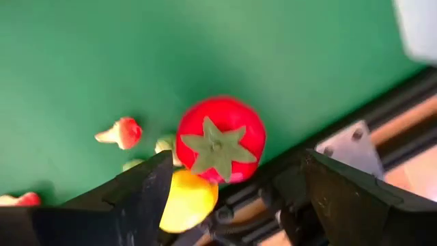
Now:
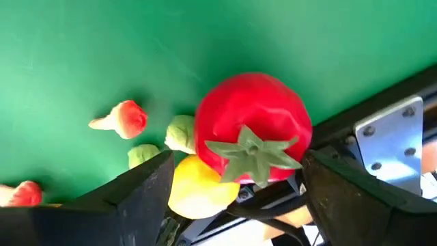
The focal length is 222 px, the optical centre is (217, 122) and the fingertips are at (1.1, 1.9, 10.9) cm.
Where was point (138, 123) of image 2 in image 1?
[134, 135]
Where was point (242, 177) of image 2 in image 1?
[210, 171]
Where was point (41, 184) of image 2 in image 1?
[41, 198]
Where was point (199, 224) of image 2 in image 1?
[185, 243]
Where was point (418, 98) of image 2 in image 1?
[362, 120]
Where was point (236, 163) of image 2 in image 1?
[204, 156]
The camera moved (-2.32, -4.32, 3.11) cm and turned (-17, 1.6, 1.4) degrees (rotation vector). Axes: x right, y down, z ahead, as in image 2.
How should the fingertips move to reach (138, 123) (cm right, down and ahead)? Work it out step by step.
In image 1: (134, 135)
Lens distortion: small
With the camera's turn undone = (134, 135) rotated by (17, -1.6, -1.4) degrees = (124, 70)
Disparity in y = 70 - 123 = -53 px
Pixels from centre = 70 - 122 = -52 px
Depth = (focal length × move down - pixels from centre × move ahead) / disparity = (222 × (-4.32) - (-52) × 3.11) / (-53) = (-959.04 - (-161.72)) / (-53) = -797.32 / (-53) = 15.0 cm
Right of the camera = (x - centre x) × depth / focal length = (138 - 217) × 15.0 / 222 = -5.3 cm
Down from the camera = (y - centre y) × depth / focal length = (123 - 122) × 15.0 / 222 = 0.1 cm
From the fingertips = (right, down, depth) - fingertips = (-5.3, 0.1, 15.0) - (1.1, 1.9, 10.9) = (-6.4, -1.8, 4.1) cm
Between the fingers? no
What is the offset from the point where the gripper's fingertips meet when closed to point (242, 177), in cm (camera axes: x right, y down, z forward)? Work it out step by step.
In image 1: (210, 171)
Lens distortion: small
With the camera's turn undone = (210, 171) rotated by (17, -1.6, -1.4) degrees = (204, 105)
Disparity in y = 105 - 177 = -72 px
Pixels from centre = 105 - 122 = -17 px
Depth = (focal length × move down - pixels from centre × move ahead) / disparity = (222 × (-4.32) - (-17) × 3.11) / (-72) = (-959.04 - (-52.87)) / (-72) = -906.17 / (-72) = 12.6 cm
Right of the camera = (x - centre x) × depth / focal length = (242 - 217) × 12.6 / 222 = 1.4 cm
Down from the camera = (y - centre y) × depth / focal length = (177 - 122) × 12.6 / 222 = 3.1 cm
From the fingertips = (right, down, depth) - fingertips = (1.4, 3.1, 12.6) - (1.1, 1.9, 10.9) = (0.3, 1.2, 1.7) cm
Between the fingers? maybe
